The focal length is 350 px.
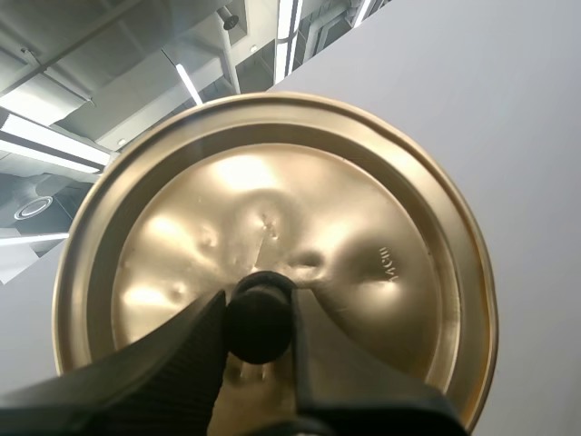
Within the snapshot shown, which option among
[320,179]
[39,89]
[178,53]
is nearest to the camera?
[320,179]

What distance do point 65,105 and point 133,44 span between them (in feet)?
1.753

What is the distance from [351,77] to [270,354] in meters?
0.370

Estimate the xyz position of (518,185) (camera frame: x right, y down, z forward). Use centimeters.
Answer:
(27.1, -3.7, 42.7)

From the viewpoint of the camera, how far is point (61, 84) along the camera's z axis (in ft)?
6.149

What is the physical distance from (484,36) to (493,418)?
469 mm

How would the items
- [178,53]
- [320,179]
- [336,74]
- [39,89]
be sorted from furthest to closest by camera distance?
1. [178,53]
2. [39,89]
3. [336,74]
4. [320,179]

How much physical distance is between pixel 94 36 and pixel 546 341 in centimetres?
215.1

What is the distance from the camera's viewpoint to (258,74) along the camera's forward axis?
2796 mm

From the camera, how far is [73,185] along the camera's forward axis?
206.5cm

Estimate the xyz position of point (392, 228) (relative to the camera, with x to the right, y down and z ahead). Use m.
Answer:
(0.038, 0.005, 0.140)

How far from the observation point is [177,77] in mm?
2387

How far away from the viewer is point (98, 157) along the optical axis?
2.090 metres

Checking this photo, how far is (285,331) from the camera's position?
117 mm

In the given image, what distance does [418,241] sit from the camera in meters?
0.139

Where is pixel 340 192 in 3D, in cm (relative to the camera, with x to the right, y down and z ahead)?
(1.8, -0.9, 14.2)

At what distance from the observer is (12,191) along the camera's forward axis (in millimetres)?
1996

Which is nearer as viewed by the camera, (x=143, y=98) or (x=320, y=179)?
(x=320, y=179)

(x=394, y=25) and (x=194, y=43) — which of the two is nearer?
(x=394, y=25)

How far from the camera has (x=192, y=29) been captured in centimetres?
210.7

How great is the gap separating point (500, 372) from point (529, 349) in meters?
0.047

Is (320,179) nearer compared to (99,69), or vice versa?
(320,179)

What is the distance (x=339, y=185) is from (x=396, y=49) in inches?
13.88
